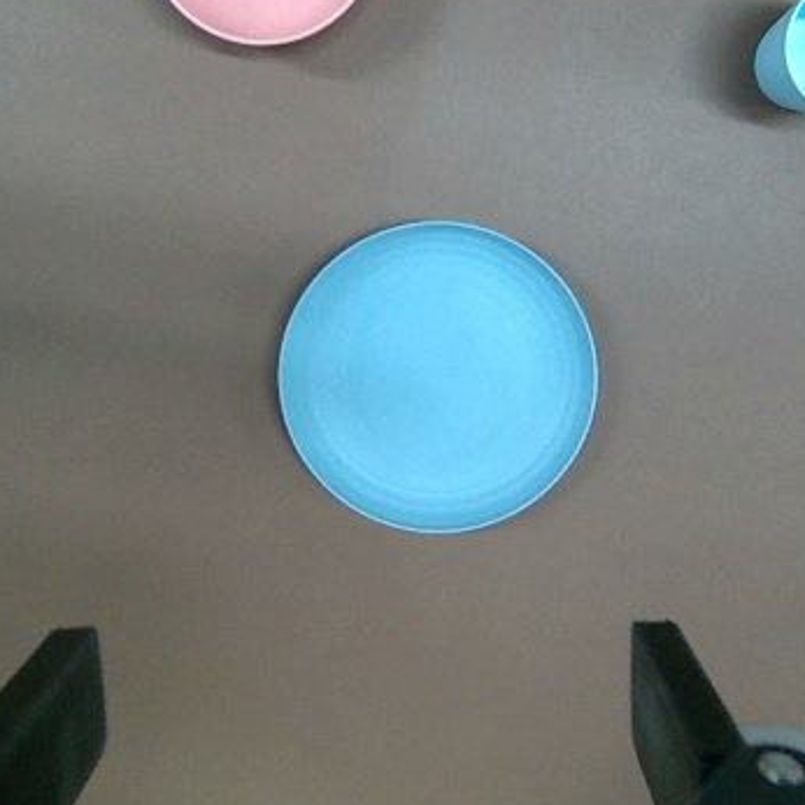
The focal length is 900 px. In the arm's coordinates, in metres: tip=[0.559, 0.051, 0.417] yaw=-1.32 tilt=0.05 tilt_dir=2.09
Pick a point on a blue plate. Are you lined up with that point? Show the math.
Blue plate: at (436, 357)
Going straight down, the gripper lands at: (435, 317)
Error right in the picture: about 0.000 m
Error up in the picture: about -0.027 m
Picture right, in the arm's axes = (cos(yaw), sin(yaw)) = (cos(-1.32), sin(-1.32)) = (0.248, -0.969)
Picture up, in the arm's axes = (-sin(yaw), cos(yaw)) = (0.969, 0.248)
Move = error right * picture right + error up * picture up = 0.000 * (0.248, -0.969) + (-0.027) * (0.969, 0.248) = (-0.026, -0.007) m
Goal = tip + move = (0.559, 0.051) + (-0.026, -0.007) = (0.533, 0.044) m
Distance to move = sqrt((-0.026)^2 + (-0.007)^2) = 0.027 m
Lined up (within 0.02 m)? 0.027 >= 0.02, so no
